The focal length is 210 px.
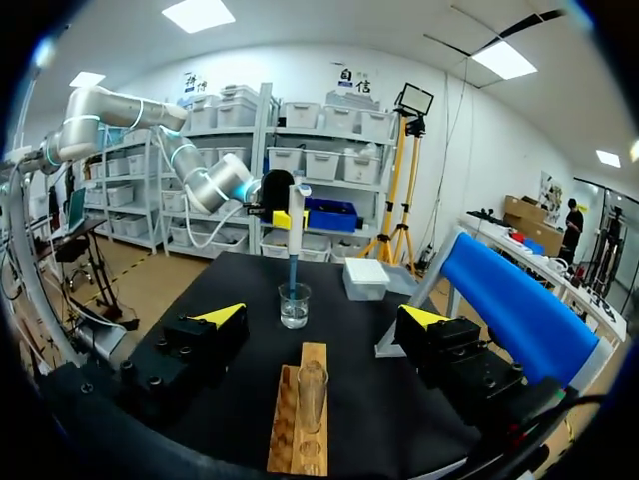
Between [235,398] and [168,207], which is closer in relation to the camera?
[235,398]

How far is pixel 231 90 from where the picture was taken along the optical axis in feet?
4.731

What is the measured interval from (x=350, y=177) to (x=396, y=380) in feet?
5.193

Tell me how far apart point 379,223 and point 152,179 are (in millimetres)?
2853

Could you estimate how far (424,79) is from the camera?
1836 millimetres

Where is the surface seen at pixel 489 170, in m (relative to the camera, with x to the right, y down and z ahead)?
(2.316, -0.884, 2.171)

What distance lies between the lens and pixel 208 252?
1.947 meters

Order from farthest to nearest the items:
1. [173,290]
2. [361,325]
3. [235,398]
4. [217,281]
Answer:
[173,290] → [217,281] → [361,325] → [235,398]

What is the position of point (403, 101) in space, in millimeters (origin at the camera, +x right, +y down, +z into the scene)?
(603, -997, 1281)

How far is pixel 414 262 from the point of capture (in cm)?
251.3

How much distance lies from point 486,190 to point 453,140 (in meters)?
0.882

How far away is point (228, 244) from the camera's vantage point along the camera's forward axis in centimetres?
191.8

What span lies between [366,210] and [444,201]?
41.00 inches

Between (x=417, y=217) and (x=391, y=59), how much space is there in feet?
6.538

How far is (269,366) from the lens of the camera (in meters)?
0.309

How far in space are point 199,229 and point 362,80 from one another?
2.437m

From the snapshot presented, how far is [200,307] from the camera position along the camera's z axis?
415 mm

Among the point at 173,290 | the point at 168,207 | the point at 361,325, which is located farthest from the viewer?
the point at 168,207

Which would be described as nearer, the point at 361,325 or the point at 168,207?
the point at 361,325

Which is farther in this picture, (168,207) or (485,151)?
(485,151)

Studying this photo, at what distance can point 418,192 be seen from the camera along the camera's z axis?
2270 millimetres

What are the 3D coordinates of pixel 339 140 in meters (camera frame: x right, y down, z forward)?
(0.163, -0.953, 2.006)

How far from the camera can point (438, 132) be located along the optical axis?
6.703 ft
